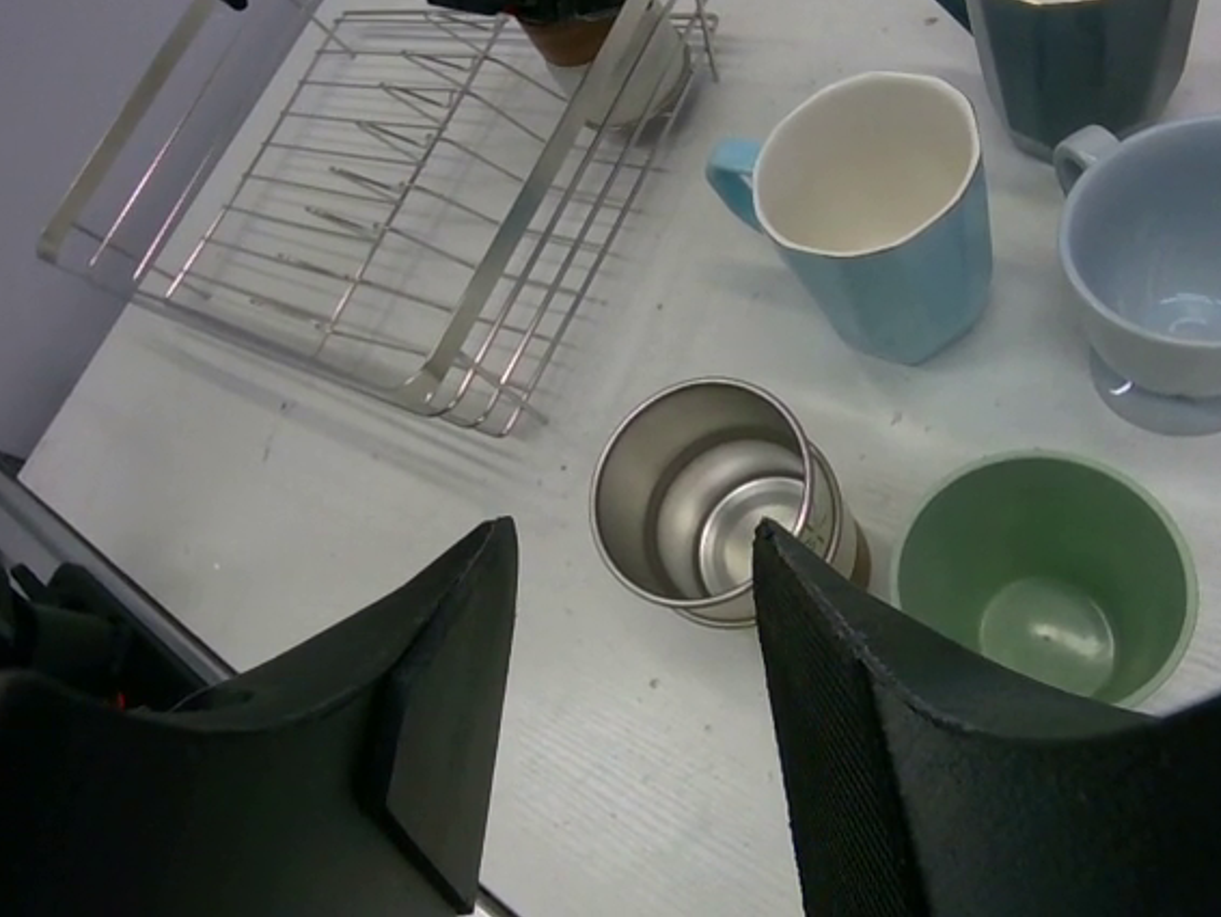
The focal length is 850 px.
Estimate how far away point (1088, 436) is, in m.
0.339
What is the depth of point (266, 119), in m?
0.720
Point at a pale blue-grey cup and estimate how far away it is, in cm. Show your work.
Location: (863, 184)
Opposite edges: (805, 104), (982, 308)
Size in pixels = sqrt((982 - 805)^2 + (308 - 104)^2) = 270 px
Real size: about 10.9 cm
Distance = focal length * real size / size in pixels = 850 * 10.9 / 270 = 34.3 cm
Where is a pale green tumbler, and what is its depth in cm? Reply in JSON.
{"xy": [1040, 557], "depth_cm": 29.9}
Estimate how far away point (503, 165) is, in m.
0.560
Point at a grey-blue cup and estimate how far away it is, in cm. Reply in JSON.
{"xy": [1185, 244], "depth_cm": 30.2}
